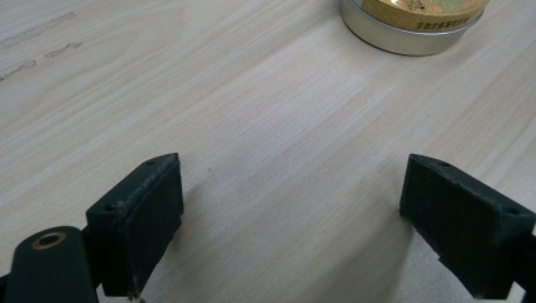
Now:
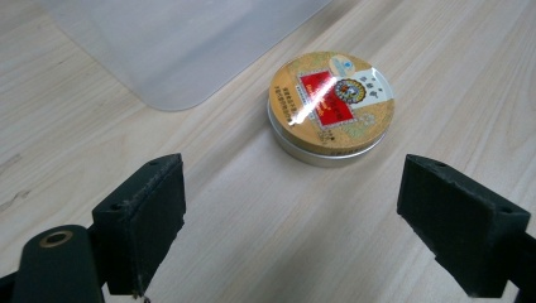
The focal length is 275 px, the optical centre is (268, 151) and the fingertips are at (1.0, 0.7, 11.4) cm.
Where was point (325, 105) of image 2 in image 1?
out of view
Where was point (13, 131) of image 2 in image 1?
out of view
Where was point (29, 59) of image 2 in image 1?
out of view
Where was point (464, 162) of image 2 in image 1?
out of view
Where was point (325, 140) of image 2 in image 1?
[414, 9]
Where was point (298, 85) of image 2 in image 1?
out of view
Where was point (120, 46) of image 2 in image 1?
out of view
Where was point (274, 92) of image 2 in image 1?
out of view
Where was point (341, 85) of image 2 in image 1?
out of view
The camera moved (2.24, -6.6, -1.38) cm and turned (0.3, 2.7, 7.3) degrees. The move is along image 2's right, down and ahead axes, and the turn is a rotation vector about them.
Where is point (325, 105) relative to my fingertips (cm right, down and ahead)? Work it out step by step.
In image 1: out of view, so can't triangulate
Estimated depth ~ 15.1 cm
Right of the camera = (x - centre x) * depth / focal length = (325 - 268) * 15.1 / 275 = 3.1 cm
Down from the camera = (y - centre y) * depth / focal length = (105 - 151) * 15.1 / 275 = -2.5 cm
From the fingertips = (right, down, depth) - fingertips = (3.1, -2.5, 15.1) - (1.0, 0.7, 11.4) = (2.1, -3.2, 3.7) cm
Is that point where the fingertips would close? no
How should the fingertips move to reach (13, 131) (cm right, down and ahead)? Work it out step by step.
In image 1: out of view, so can't triangulate
Estimated depth ~ 17.4 cm
Right of the camera ~ -16.3 cm
Down from the camera ~ -1.3 cm
From the fingertips = (right, down, depth) - fingertips = (-16.3, -1.3, 17.4) - (1.0, 0.7, 11.4) = (-17.3, -2.0, 6.0) cm
Is that point where the fingertips would close? no
